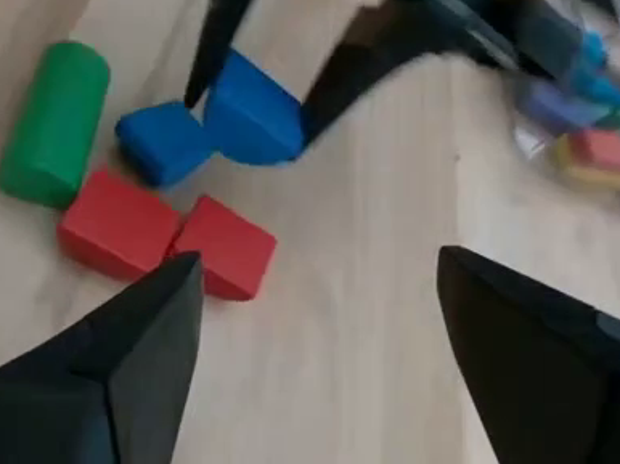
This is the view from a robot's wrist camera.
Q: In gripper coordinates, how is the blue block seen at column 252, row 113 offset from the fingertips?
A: left: 1.6 cm, then up: 1.5 cm, then forward: 7.9 cm
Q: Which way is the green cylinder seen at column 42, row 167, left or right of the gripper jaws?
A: left
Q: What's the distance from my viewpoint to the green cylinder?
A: ~18.2 cm
